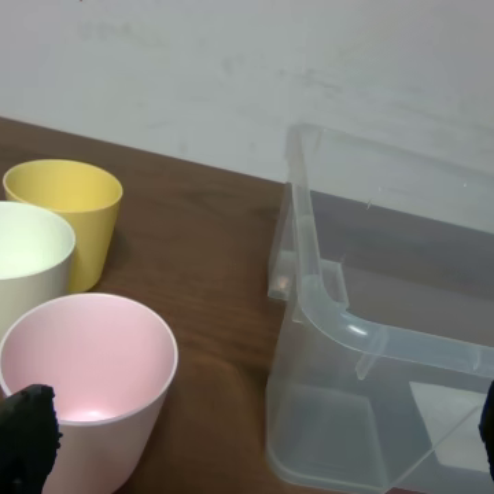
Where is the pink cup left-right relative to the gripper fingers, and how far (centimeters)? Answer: Left 9.2 cm
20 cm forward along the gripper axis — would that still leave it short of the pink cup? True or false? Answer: False
